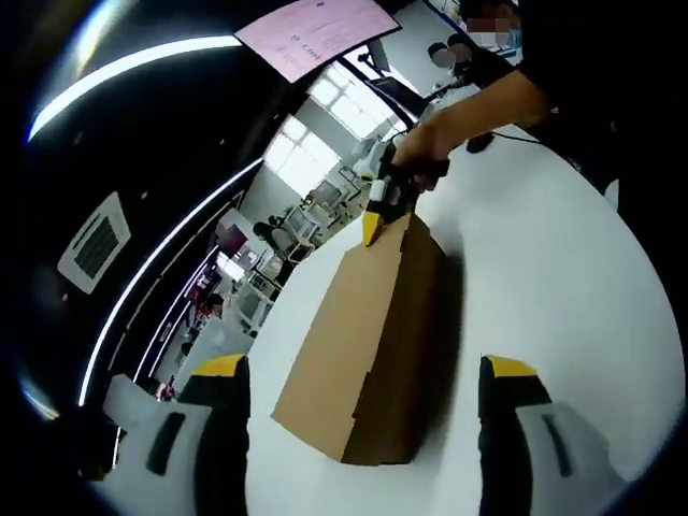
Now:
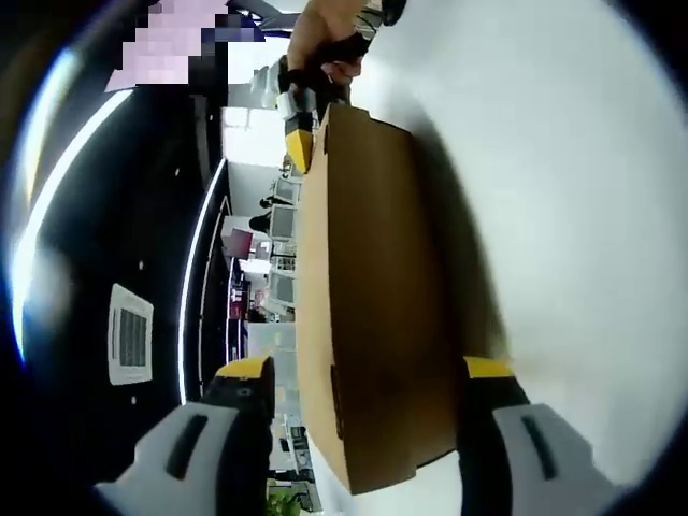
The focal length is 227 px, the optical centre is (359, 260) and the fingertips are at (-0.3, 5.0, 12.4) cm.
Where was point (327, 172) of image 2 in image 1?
[398, 269]
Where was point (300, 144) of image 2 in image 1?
[375, 225]
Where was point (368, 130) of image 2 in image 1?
[425, 244]
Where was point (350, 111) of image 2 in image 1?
[421, 226]
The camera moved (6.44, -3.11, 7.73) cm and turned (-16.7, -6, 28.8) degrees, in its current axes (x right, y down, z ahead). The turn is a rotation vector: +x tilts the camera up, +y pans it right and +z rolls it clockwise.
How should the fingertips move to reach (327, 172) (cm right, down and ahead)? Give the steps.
Same point in image 1: (398, 269)
Lens distortion: small
Without the rotation = (398, 269) rotated by (16.7, 6, -28.8) degrees = (407, 176)
Parallax in x = 407 - 327 = 80 px
Pixels from centre = 407 - 359 = 48 px
Depth = (focal length * move right - pixels from centre * move ahead) / parallax = (227 * 6.44 - 48 * 7.73) / 80 = (1461.88 - 371.04) / 80 = 1090.84 / 80 = 13.6 cm
Right of the camera ~ -2.1 cm
Down from the camera ~ -5.6 cm
Offset = (right, down, depth) - fingertips = (-2.1, -5.6, 13.6) - (-0.3, 5.0, 12.4) = (-1.8, -10.6, 1.2) cm
Between the fingers? no
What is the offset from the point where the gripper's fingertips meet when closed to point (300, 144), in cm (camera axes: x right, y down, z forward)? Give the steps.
Same point in image 1: (375, 225)
Lens distortion: too large to triangulate
Estimated depth ~ 21.9 cm
Right of the camera ~ -6.5 cm
Down from the camera ~ -12.6 cm
Offset = (right, down, depth) - fingertips = (-6.5, -12.6, 21.9) - (-0.3, 5.0, 12.4) = (-6.2, -17.6, 9.5) cm
Between the fingers? no
